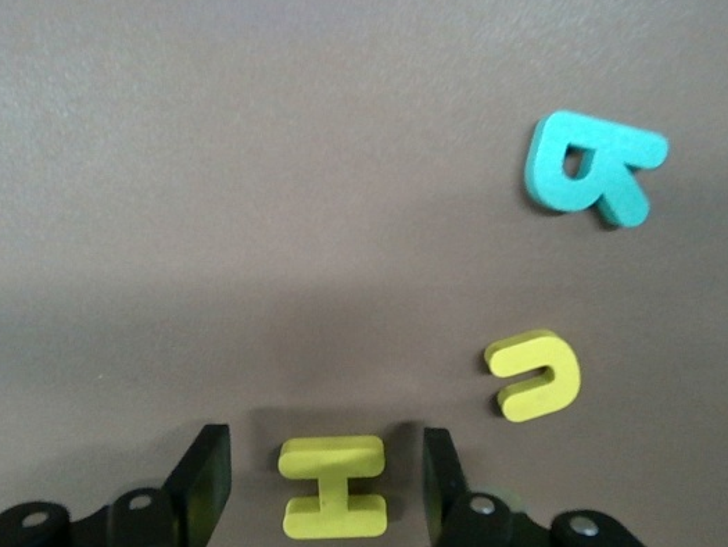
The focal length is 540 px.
1. Where along the depth axis is the spot at (585, 208), counting from the camera?
The depth is 15.2 centimetres.
2. Find the distance between the yellow H-shaped letter at (334, 485) and the camera.
About 16.0 centimetres from the camera.
3. So how far away from us is the spot at (516, 339) in this picture?
The depth is 15.7 centimetres.
